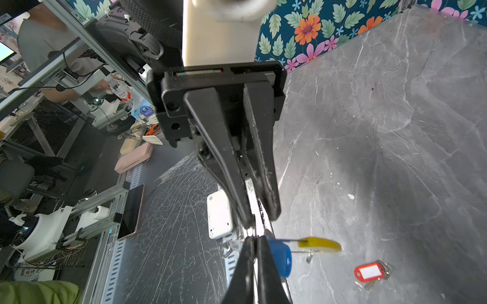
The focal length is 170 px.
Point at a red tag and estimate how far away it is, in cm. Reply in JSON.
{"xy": [371, 271], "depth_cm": 30.1}
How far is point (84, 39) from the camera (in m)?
0.488
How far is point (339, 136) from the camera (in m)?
0.459
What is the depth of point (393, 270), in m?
0.294
